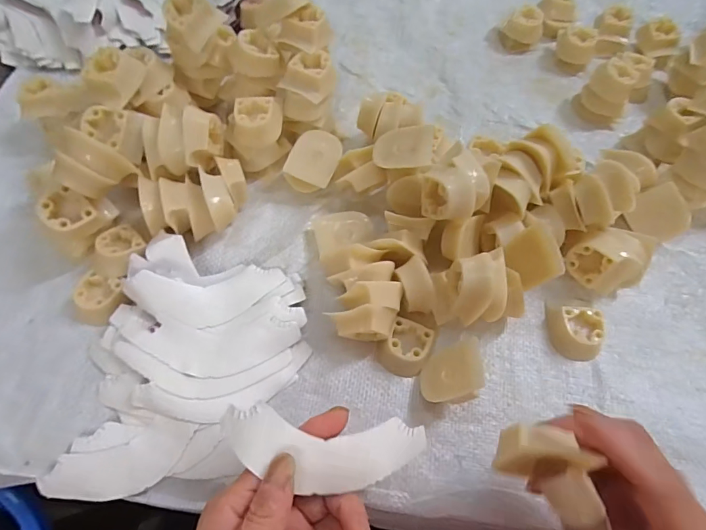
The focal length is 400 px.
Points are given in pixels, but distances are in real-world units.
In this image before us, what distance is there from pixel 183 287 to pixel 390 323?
15.2cm

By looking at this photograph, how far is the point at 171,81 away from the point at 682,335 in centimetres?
44.9

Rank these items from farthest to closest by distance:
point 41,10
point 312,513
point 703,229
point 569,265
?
point 41,10 > point 703,229 > point 569,265 > point 312,513

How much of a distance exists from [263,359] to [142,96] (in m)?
0.23

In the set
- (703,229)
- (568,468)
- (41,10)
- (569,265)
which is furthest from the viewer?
(41,10)

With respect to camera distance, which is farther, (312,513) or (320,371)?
(320,371)

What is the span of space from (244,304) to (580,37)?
17.14 inches

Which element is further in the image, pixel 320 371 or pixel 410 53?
pixel 410 53

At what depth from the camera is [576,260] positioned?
306 millimetres

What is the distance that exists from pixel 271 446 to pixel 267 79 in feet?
0.95

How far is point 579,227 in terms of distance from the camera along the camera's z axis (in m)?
0.30

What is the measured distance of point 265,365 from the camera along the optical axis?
0.28 metres

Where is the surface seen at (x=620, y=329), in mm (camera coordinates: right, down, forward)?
(206, 49, 311)

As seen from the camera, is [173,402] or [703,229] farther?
[703,229]

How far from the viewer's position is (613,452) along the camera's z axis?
16.7cm

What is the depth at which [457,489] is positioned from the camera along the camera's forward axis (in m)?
0.26

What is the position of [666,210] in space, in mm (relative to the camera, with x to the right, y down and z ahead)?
(255, -44, 328)

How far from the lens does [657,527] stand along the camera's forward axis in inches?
6.39

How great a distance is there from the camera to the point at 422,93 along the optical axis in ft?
1.38

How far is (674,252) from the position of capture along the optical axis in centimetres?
33.9

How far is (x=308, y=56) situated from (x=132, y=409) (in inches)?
11.38

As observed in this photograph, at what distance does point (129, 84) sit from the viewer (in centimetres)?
30.0

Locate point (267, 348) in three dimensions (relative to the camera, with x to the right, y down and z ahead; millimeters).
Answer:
(-60, 59, 285)
